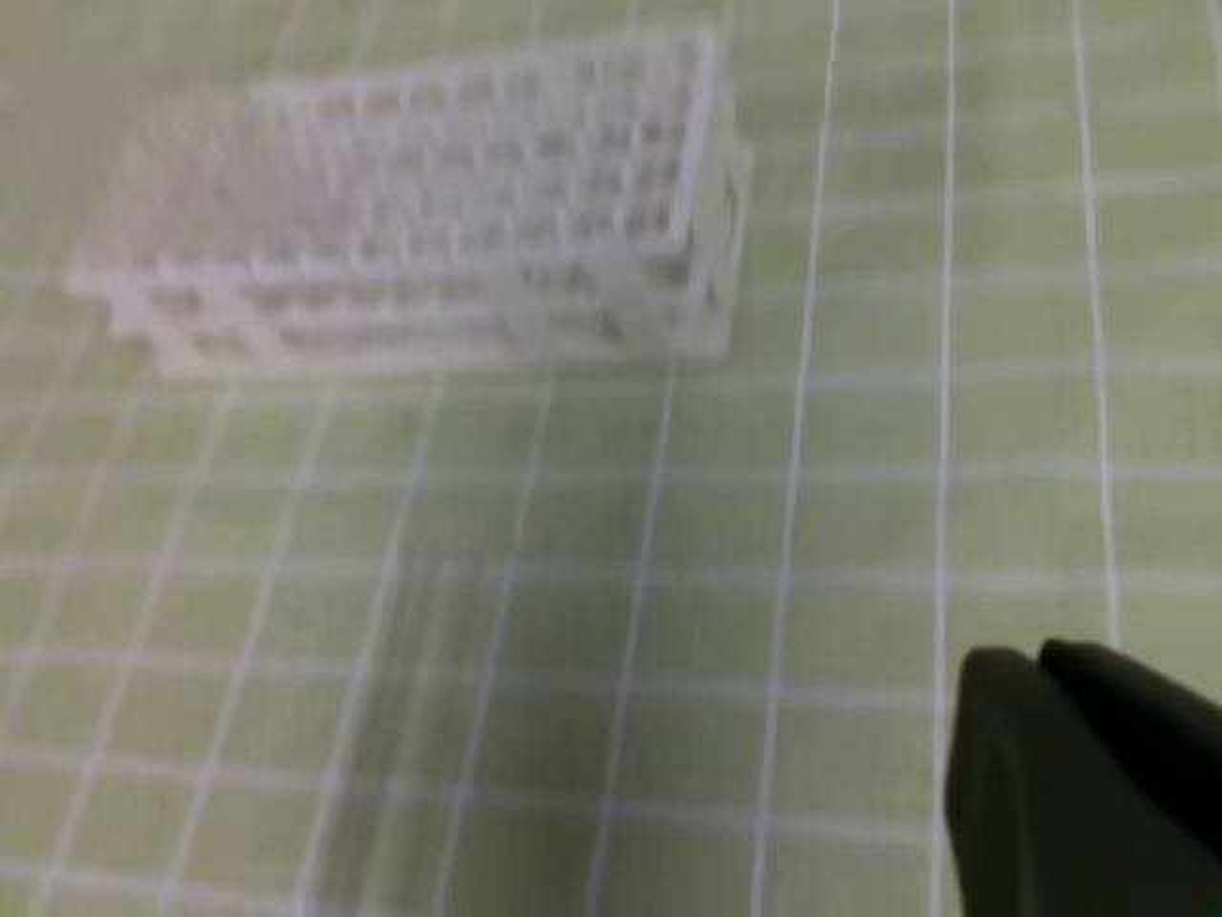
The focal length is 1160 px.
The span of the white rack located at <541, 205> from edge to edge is 117 millimeters.
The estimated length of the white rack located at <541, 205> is 261 millimeters.
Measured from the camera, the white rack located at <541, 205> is 398 millimeters away.
